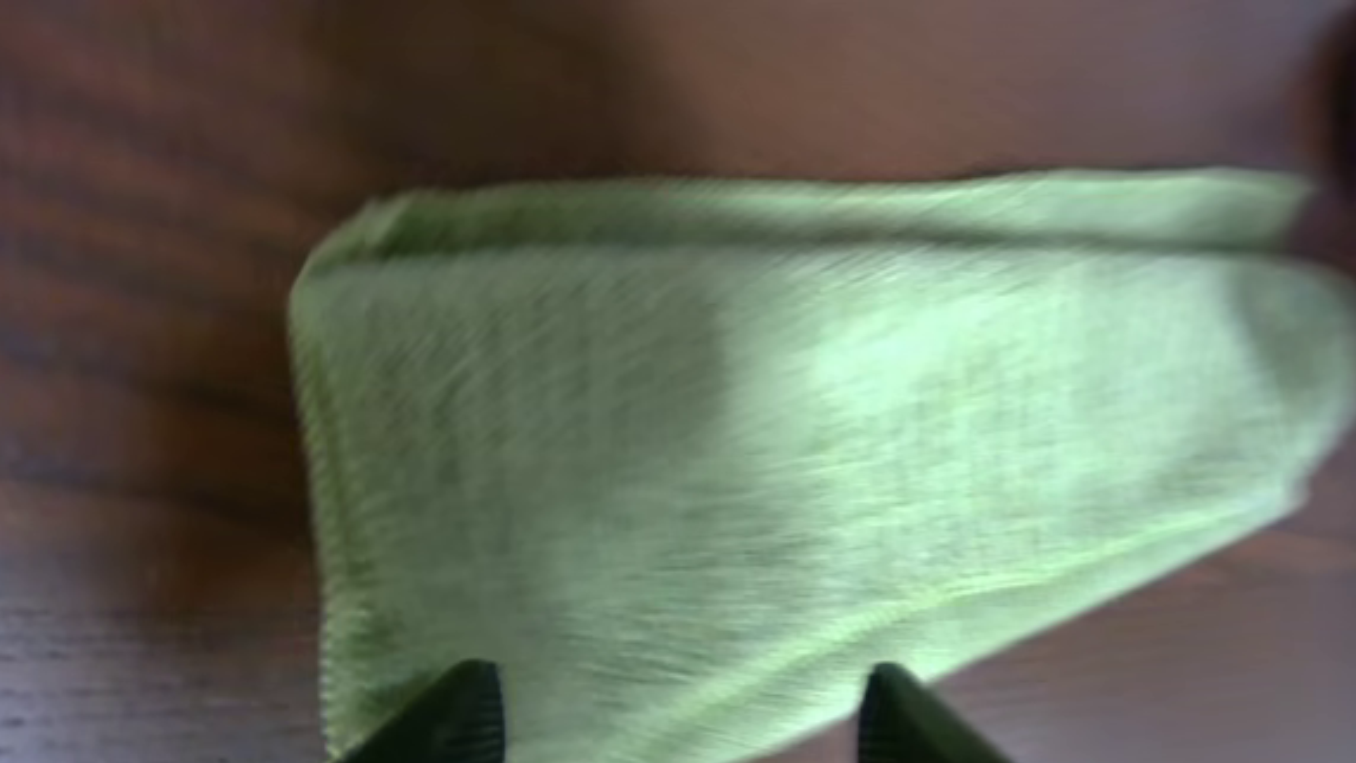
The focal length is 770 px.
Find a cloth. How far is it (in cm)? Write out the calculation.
Location: (755, 437)
Opposite edges: (819, 186), (853, 708)
Size in pixels = √((853 − 819)² + (708 − 186)²) = 523 px
Actual size ≈ 12.3 cm
Depth = focal length × actual size ÷ size in pixels = 770 × 12.3 ÷ 523 = 18.1 cm
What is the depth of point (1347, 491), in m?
0.342
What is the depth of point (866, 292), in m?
0.180
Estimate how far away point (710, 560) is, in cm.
16.1
